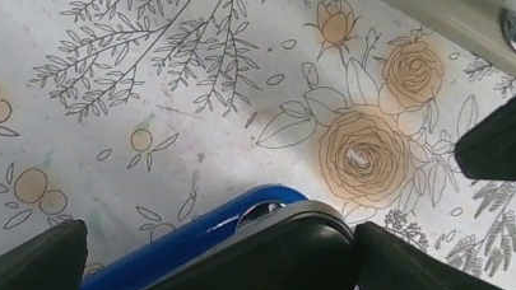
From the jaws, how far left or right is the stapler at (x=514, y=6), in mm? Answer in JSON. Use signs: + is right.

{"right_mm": 114}

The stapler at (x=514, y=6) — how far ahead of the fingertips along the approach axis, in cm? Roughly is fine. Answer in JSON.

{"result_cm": 9}

